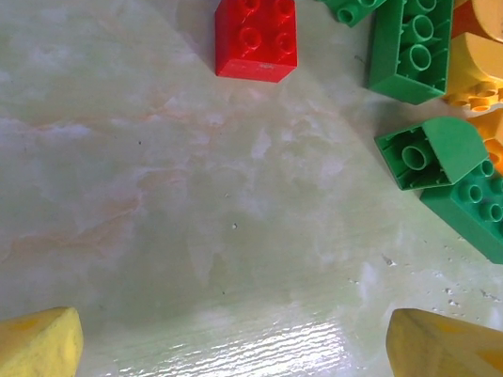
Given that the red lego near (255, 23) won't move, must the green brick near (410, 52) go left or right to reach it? Left
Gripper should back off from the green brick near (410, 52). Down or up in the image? Down
